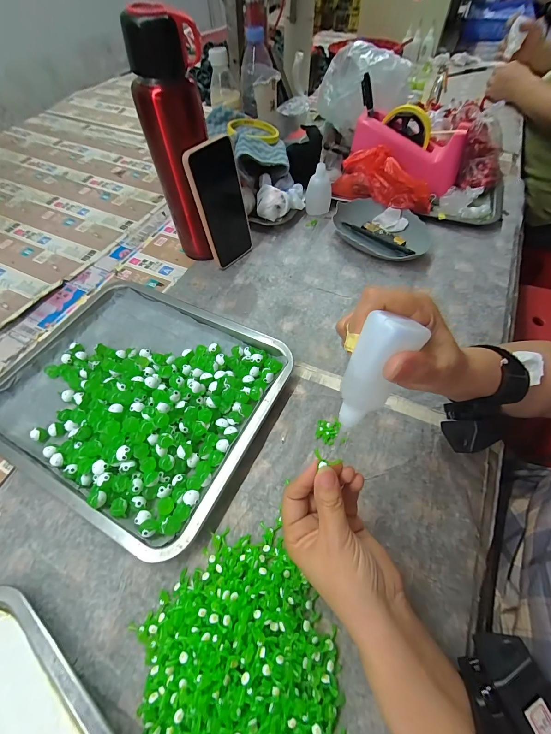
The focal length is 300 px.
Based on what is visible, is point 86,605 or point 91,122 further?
point 91,122

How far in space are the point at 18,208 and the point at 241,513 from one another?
72.4 cm

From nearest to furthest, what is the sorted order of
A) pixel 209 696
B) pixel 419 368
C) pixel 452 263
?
pixel 419 368
pixel 209 696
pixel 452 263

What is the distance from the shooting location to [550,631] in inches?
8.08

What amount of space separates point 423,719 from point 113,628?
0.767ft

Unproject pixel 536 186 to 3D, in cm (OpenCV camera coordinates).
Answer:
(69.2, -48.0, 79.9)

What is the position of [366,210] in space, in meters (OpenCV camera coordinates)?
(0.157, -0.271, 0.518)

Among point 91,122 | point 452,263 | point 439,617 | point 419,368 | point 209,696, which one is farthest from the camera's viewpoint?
point 91,122

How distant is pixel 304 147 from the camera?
54.2cm

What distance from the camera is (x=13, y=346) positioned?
0.415 metres

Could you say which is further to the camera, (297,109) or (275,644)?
(297,109)

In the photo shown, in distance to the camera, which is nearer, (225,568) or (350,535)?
(350,535)

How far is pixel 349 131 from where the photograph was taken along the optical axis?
0.583 metres

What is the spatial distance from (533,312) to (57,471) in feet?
3.332

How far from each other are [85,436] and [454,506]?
0.383m

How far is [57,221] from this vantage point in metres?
0.570

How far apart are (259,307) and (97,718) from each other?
41.5cm

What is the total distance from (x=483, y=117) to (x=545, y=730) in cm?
78.1

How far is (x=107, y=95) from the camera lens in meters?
0.865

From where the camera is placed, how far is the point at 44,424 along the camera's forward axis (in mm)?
350

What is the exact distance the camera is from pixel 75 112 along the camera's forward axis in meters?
0.822

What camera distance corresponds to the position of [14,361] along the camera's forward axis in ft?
1.319

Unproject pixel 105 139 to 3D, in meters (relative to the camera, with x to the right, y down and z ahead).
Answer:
(-0.419, -0.560, 0.741)
